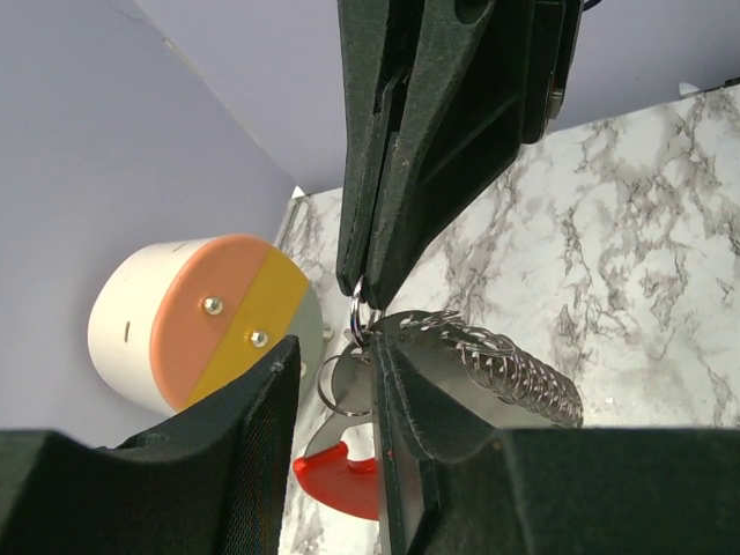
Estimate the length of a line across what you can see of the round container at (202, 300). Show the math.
Physical span ~ 28.4 cm
Opposite edges: (88, 340), (320, 307)
Span in pixels = sqrt((320 - 88)**2 + (340 - 307)**2) = 234 px
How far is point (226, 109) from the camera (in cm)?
88.8
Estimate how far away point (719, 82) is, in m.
0.657
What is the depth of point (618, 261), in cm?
54.9
